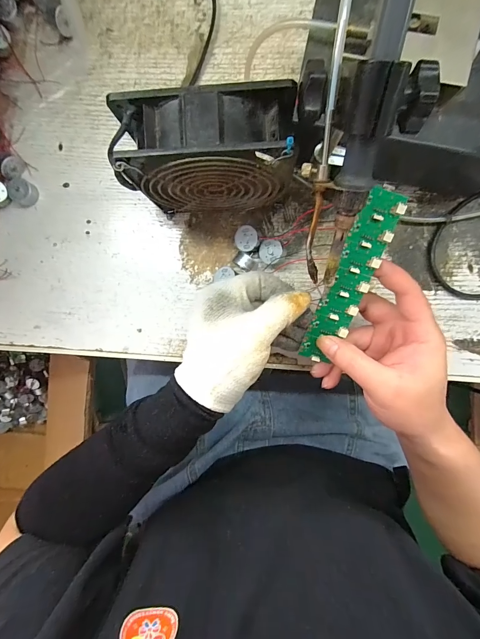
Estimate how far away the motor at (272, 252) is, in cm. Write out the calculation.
Endpoints: (269, 238), (269, 265)
Actual span ≈ 2.6 cm
Span in pixels = 265 − 238 = 27 px
Focal length ≈ 300 px
Distance = focal length × actual span ÷ span in pixels = 300 × 2.6 ÷ 27 = 28.9 cm
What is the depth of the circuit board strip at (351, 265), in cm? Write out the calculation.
Endpoints: (391, 190), (312, 360)
Actual span ≈ 14.5 cm
Span in pixels = √((391 − 312)² + (360 − 190)²) = 187 px
Distance = focal length × actual span ÷ span in pixels = 300 × 14.5 ÷ 187 = 23.3 cm
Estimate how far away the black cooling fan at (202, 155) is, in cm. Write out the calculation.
Endpoints: (106, 153), (297, 153)
Actual span ≈ 15.4 cm
Span in pixels = 297 − 106 = 191 px
Distance = focal length × actual span ÷ span in pixels = 300 × 15.4 ÷ 191 = 24.2 cm
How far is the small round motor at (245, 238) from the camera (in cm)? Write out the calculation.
Endpoints: (246, 225), (246, 252)
Actual span ≈ 2.7 cm
Span in pixels = 252 − 225 = 27 px
Distance = focal length × actual span ÷ span in pixels = 300 × 2.7 ÷ 27 = 30.0 cm
